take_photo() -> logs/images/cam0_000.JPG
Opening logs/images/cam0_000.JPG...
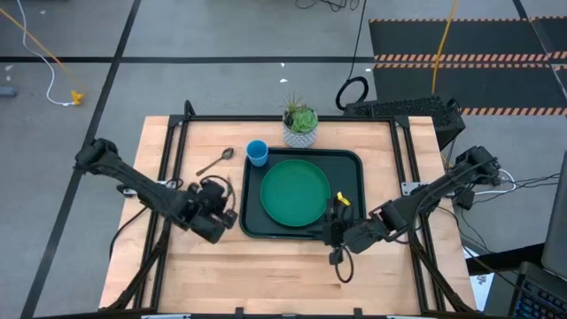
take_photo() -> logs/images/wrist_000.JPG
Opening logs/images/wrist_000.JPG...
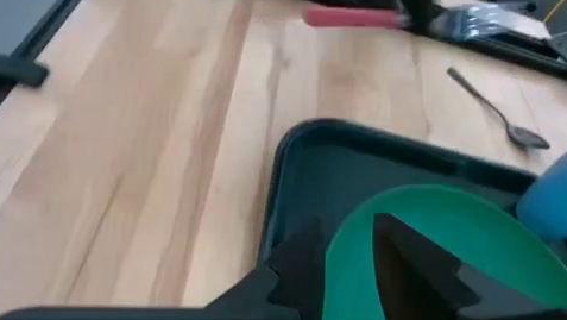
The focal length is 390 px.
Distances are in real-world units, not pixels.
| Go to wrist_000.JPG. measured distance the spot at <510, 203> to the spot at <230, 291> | 43.0 cm |
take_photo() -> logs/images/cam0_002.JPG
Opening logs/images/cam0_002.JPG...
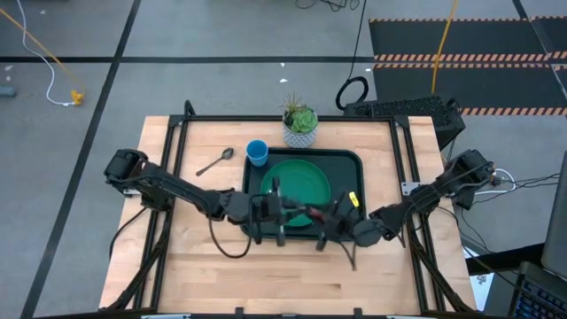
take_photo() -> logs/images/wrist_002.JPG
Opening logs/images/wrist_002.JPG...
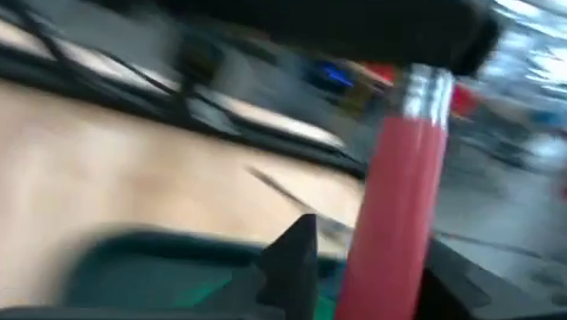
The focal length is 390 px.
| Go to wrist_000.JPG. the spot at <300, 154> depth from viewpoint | 37.3 cm |
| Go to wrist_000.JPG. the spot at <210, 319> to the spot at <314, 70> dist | 44.6 cm |
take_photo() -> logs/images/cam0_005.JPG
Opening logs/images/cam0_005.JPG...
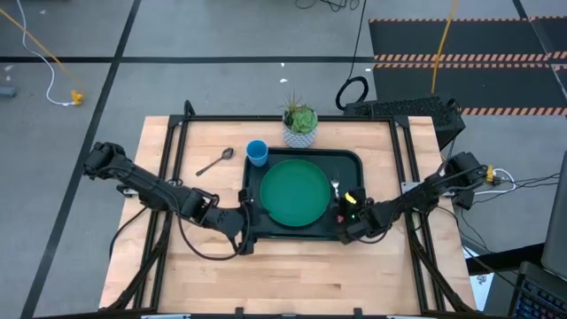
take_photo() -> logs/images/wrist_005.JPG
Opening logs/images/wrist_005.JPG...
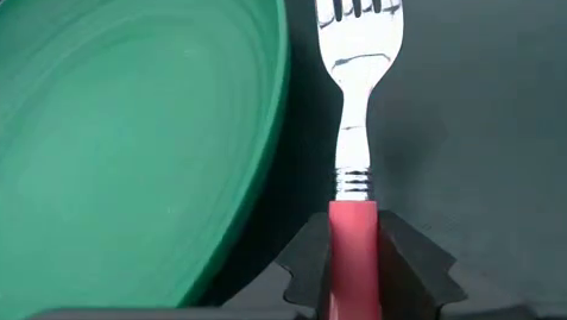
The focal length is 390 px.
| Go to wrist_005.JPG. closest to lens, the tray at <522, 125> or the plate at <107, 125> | the tray |
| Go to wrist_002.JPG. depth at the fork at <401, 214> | 6.4 cm |
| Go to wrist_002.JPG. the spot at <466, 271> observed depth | 6.7 cm |
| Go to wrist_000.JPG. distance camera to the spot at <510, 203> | 40.5 cm |
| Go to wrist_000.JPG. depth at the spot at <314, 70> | 46.2 cm |
